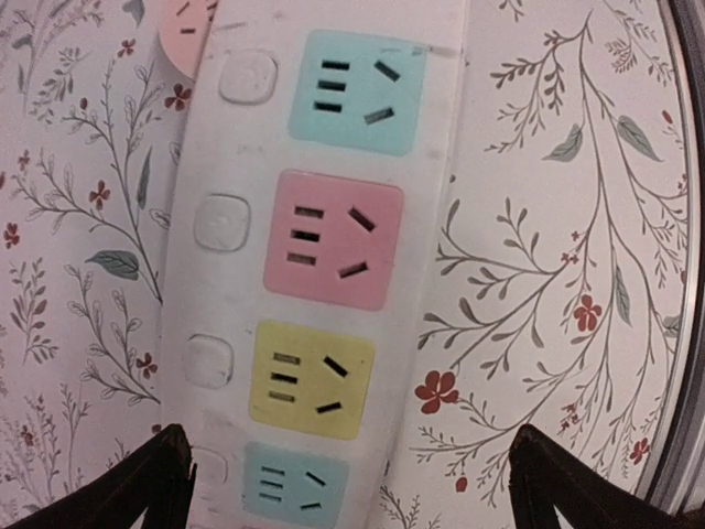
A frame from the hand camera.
How far in front of the tool tip does the strip at (321, 254) sit along the tool axis, ignoring sideways offset? Reply in plain English.
=> The strip at (321, 254): 1.1 inches.
If the jaws kept going straight ahead, would they pass within 1 inch of the strip at (321, 254)?
=> no
